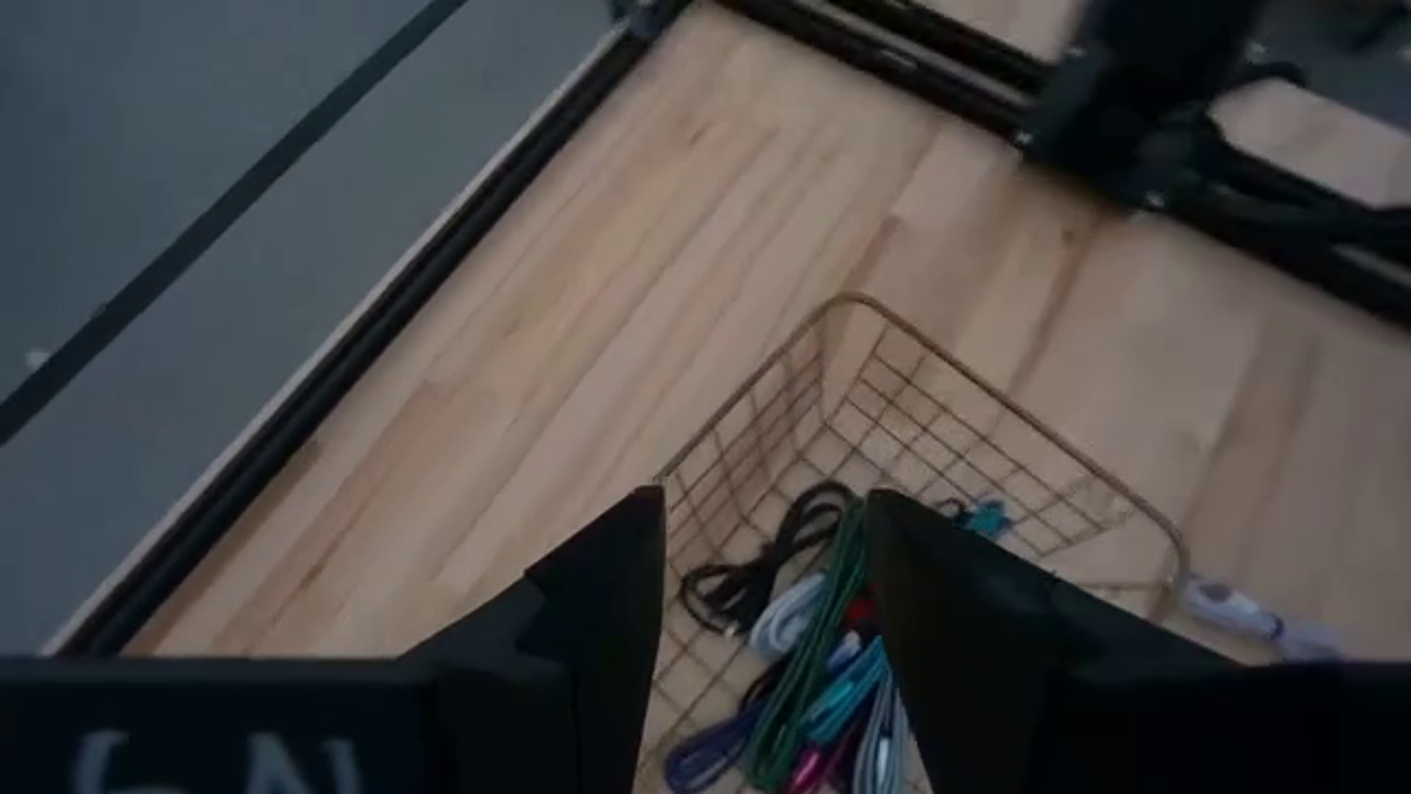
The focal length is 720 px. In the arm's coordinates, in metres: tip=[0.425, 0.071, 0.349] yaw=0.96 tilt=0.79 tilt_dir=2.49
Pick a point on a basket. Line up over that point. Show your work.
Basket: at (860, 409)
Spot straight below the gripper: (709, 687)
Offset right in the image: about 0.104 m
Offset up in the image: about 0.179 m
Image right, in the arm's axes = (cos(yaw), sin(yaw)) = (cos(0.96), sin(0.96)) = (0.574, 0.819)
Image up, in the arm's axes = (-sin(yaw), cos(yaw)) = (-0.819, 0.574)
Move = offset right * image right + offset up * image up = 0.104 * (0.574, 0.819) + 0.179 * (-0.819, 0.574) = (-0.087, 0.188) m
New position = tip + move = (0.425, 0.071) + (-0.087, 0.188) = (0.338, 0.259) m
Distance to move = sqrt((-0.087)^2 + 0.188^2) = 0.207 m
Lined up already (within 0.02 m)? 0.207 >= 0.02, so no
